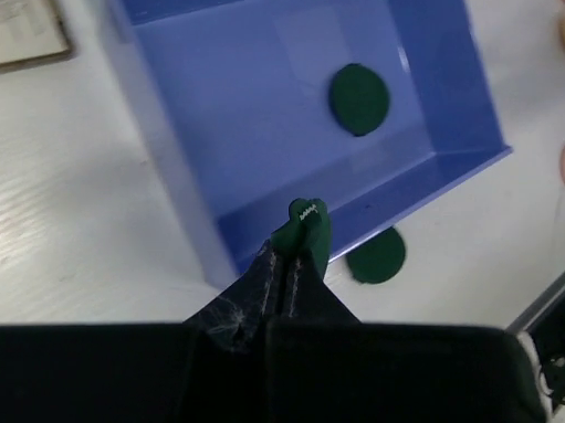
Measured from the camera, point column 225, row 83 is 0.283 m away.
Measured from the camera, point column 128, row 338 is 0.034 m away.
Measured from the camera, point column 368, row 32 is 0.333 m away.
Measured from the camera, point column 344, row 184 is 0.325 m away.
